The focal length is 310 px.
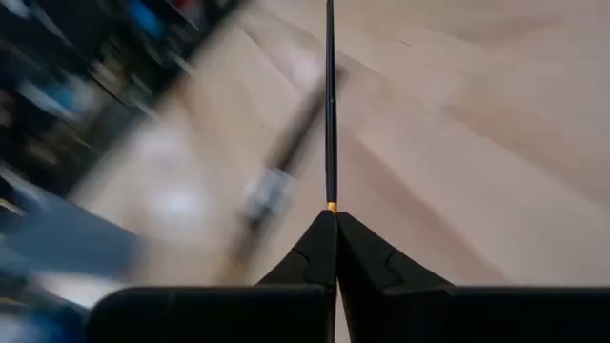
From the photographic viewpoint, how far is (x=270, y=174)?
10.62 inches

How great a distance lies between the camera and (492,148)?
0.522 feet

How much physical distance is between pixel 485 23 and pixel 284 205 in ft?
0.612

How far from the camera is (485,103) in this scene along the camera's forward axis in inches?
6.84

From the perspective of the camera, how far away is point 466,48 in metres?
0.201

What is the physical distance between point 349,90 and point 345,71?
0.083 feet

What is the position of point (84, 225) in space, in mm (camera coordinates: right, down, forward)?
(-233, 53, 318)

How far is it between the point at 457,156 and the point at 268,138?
181 mm

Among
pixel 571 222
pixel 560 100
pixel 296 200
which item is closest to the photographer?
pixel 571 222

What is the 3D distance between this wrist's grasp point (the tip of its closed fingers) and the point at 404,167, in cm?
9.5

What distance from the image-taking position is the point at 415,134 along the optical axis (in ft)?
0.636

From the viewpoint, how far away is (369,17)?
29.1 cm

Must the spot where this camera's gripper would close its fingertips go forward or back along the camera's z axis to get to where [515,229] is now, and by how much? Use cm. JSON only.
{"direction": "forward", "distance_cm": 2.6}

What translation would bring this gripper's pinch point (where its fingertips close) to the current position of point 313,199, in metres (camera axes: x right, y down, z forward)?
(-0.006, -0.001, 0.113)

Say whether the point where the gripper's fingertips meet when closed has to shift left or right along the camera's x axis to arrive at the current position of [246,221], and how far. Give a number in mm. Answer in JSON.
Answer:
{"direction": "left", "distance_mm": 62}

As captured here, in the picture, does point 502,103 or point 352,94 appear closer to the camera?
point 502,103

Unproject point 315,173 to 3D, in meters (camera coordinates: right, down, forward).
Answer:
(0.006, 0.000, 0.235)

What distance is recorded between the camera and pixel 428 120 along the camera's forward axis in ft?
0.633

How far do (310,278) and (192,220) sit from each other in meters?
0.282

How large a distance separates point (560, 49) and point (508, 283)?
127mm

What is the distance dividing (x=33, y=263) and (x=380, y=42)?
14.60 inches

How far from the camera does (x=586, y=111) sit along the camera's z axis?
140mm

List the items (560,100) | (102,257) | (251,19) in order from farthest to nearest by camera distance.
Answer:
(251,19)
(102,257)
(560,100)

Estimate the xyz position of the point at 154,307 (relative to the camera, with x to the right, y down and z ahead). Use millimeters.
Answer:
(-17, 15, 35)

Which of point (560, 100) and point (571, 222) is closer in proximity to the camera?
point (571, 222)

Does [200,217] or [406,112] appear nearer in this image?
[406,112]

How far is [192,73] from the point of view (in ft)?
1.867
